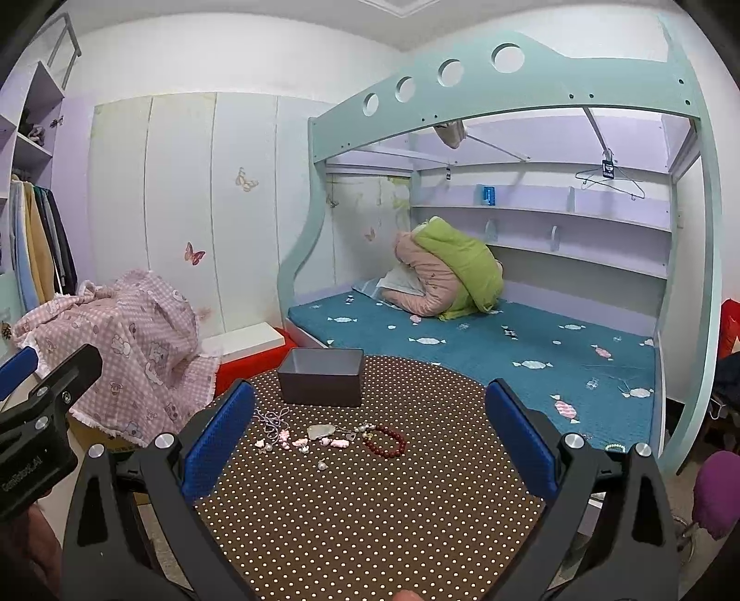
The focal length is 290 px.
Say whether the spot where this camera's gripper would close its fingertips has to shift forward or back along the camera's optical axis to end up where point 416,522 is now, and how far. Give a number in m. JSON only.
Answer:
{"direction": "forward", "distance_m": 0.121}

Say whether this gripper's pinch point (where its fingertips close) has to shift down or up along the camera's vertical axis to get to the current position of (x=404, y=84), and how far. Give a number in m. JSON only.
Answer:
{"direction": "up", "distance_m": 0.974}

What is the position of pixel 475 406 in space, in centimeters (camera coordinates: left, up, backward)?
(-18.3, -18.3, -44.9)

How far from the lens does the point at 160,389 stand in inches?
28.65

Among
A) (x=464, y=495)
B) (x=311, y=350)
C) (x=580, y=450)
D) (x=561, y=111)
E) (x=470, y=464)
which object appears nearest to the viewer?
(x=580, y=450)

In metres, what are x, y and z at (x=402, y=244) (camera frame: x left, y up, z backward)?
(-0.200, 0.347, -1.711)

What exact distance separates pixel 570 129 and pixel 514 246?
0.85 m

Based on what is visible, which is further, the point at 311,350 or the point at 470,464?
the point at 311,350

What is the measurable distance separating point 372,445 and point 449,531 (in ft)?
0.58

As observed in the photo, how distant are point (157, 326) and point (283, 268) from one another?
0.93 m

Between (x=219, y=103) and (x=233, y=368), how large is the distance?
1.50m

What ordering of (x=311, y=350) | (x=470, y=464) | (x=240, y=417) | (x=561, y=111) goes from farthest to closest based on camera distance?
(x=561, y=111) → (x=311, y=350) → (x=470, y=464) → (x=240, y=417)

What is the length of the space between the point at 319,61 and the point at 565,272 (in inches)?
84.81

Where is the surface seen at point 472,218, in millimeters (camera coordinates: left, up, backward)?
(-713, 573, -1829)

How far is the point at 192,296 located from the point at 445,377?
1449 mm

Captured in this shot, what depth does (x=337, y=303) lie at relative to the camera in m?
1.83

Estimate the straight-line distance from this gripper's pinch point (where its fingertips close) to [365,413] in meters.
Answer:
0.36

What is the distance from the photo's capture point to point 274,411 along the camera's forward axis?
0.46 m

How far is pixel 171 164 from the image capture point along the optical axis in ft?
3.74

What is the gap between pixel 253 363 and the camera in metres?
1.36

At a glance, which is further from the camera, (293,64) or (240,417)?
(293,64)

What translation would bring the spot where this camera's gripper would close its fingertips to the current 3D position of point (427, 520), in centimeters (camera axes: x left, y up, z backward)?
(-6.5, -21.6, -12.2)

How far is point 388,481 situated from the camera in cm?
31.5

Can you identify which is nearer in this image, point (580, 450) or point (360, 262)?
point (580, 450)

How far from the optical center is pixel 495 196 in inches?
65.81

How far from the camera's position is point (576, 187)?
122.7 centimetres

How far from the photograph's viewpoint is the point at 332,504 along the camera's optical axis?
281 millimetres
